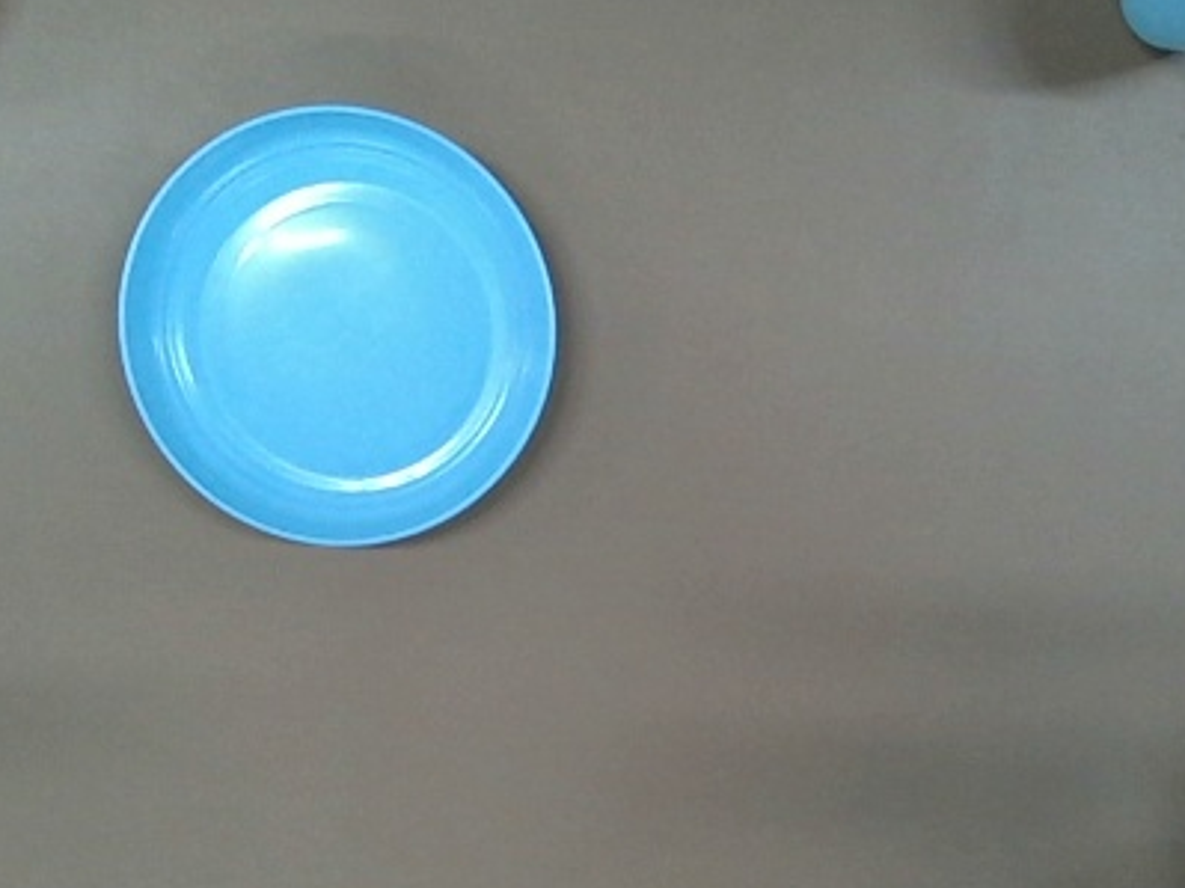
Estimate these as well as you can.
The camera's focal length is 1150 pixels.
Is the measured width of the blue plate seen at (337, 289) above 40 cm?
no

Determine whether the blue plate seen at (337, 289) must move left or right to become horizontally centred in the image.
right

